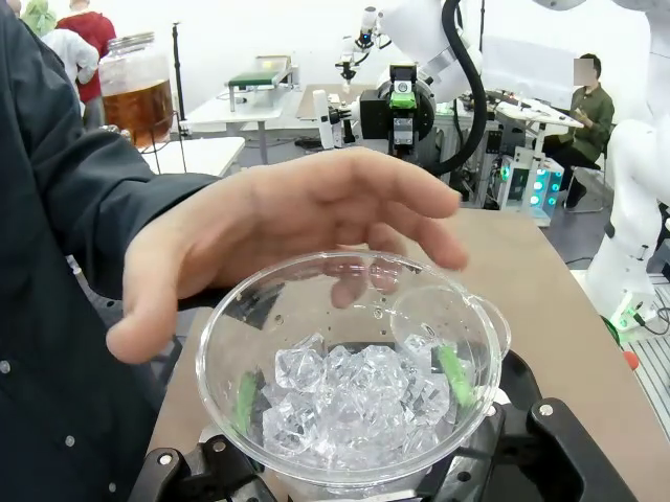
The range offset of the surface at (574,217) beyond the surface at (550,291) is 211.9 centimeters.
From the lens, the surface at (143,336) is about 13.4 centimeters away.
Depth comparison of the surface at (471,392) and the surface at (185,415): the farther is the surface at (185,415).
Out of the surface at (113,481) and the surface at (283,101), the one further from the camera is the surface at (283,101).
The Euclidean distance from the surface at (143,336) to the surface at (113,481) measures 30.5 centimeters.
A straight line from the surface at (471,392) to the surface at (574,217) would be 318.4 centimeters long.
